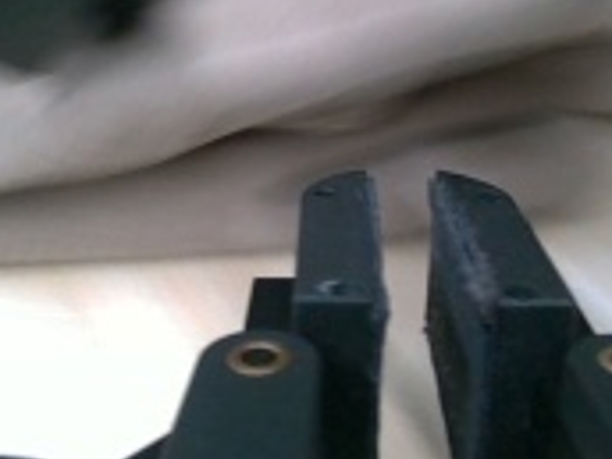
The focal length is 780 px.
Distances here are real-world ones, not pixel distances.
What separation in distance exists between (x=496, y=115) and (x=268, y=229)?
48 millimetres

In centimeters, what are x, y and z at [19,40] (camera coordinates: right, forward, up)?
(-3.4, 9.2, 2.3)

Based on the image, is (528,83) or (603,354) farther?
(528,83)

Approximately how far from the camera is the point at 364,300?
7.0cm

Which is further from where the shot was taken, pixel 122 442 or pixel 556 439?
pixel 122 442

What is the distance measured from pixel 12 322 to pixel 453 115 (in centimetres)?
8.8

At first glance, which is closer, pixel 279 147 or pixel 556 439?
pixel 556 439

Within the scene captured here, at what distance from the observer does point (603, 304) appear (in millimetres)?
127

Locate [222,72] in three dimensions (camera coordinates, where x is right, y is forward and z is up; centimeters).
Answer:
(-1.3, 11.9, 2.4)

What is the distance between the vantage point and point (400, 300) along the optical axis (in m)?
0.12

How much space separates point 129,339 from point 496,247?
7.7 centimetres

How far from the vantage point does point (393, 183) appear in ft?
0.45

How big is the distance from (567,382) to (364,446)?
0.064 feet

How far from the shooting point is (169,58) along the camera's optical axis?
0.392 feet

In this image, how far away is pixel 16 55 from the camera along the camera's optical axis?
0.09 meters

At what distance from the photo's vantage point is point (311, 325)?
2.79 inches

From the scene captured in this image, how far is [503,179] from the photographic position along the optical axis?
5.19 inches

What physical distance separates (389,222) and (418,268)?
1.1 cm

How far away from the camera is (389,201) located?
134 mm

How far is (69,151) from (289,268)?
42 mm

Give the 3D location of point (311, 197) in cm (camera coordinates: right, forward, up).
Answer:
(0.1, 9.2, 0.4)
